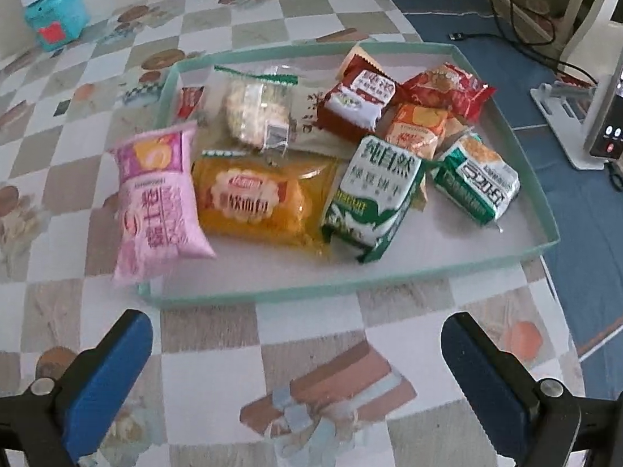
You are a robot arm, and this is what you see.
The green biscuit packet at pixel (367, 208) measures 4 cm across.
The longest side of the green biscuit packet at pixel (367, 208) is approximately 7 cm.
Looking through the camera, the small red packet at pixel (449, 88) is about 26 cm away.
